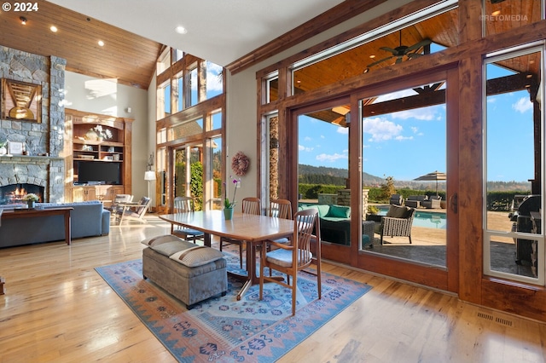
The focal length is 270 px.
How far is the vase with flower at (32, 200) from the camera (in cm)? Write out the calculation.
Endpoints: (31, 193), (31, 209)
Real span ~ 27.3 cm
Span in the image = 209 - 193 = 16 px
Depth = focal length * real span / span in the image = 270 * 27.3 / 16 = 460.7 cm
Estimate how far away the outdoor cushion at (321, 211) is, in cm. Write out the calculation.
Endpoints: (311, 206), (329, 206)
Real span ~ 26.7 cm
Span in the image = 329 - 311 = 18 px
Depth = focal length * real span / span in the image = 270 * 26.7 / 18 = 400.5 cm
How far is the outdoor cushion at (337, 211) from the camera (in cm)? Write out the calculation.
Endpoints: (328, 211), (350, 212)
Real span ~ 31.0 cm
Span in the image = sqrt((350 - 328)**2 + (212 - 211)**2) = 22 px
Depth = focal length * real span / span in the image = 270 * 31.0 / 22 = 380.5 cm
